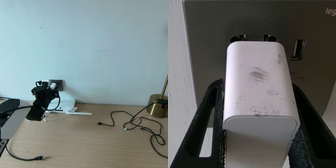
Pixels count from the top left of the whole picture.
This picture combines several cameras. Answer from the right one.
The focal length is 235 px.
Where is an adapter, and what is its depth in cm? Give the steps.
Position in the image: (257, 87)
Opposite edges: (223, 112), (298, 112)
Apparent size = 298 − 223 = 75 px
Actual size ≈ 3.0 cm
Distance = focal length × actual size ÷ apparent size = 235 × 3.0 ÷ 75 = 9.4 cm
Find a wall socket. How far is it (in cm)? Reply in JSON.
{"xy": [326, 55], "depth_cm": 13.9}
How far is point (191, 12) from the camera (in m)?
0.123
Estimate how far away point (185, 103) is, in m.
0.177
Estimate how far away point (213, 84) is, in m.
0.125
